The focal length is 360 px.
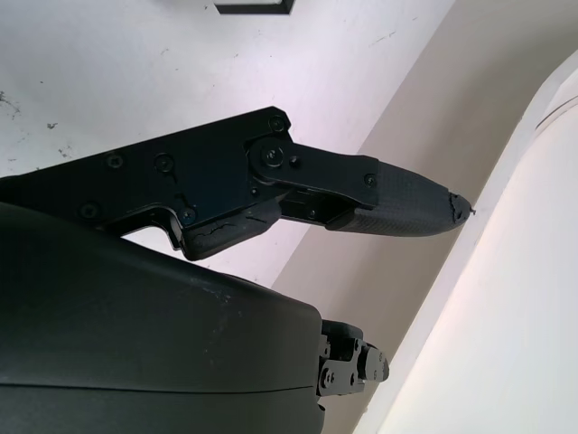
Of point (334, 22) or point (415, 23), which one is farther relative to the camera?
point (415, 23)

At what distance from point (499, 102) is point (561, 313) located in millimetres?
580

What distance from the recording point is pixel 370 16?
53.9cm

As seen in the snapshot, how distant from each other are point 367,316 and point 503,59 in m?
0.80

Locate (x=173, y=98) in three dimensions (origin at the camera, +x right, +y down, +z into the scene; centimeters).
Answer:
(-10.2, -9.9, 29.2)

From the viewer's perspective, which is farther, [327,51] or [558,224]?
[558,224]

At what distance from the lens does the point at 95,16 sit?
21.3 centimetres

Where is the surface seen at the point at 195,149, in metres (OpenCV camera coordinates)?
(-0.023, -0.016, 0.082)

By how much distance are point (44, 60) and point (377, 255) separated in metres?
0.77

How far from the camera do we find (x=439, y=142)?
101.4 centimetres

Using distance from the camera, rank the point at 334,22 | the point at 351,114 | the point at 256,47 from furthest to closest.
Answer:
1. the point at 351,114
2. the point at 334,22
3. the point at 256,47

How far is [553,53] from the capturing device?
3.090ft

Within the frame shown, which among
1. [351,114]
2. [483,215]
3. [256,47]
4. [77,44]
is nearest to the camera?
[77,44]

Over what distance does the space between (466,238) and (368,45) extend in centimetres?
54.7

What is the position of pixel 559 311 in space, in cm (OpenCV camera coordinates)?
(66.3, 23.6, 88.6)

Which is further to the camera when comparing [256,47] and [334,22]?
[334,22]

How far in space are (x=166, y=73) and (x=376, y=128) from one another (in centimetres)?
66.1

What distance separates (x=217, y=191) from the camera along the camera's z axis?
8.3cm

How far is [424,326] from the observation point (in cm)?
85.3

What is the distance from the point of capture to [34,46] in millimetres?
195

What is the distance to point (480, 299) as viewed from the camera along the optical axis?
921 millimetres

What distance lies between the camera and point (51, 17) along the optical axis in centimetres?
19.6

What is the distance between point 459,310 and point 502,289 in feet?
0.42
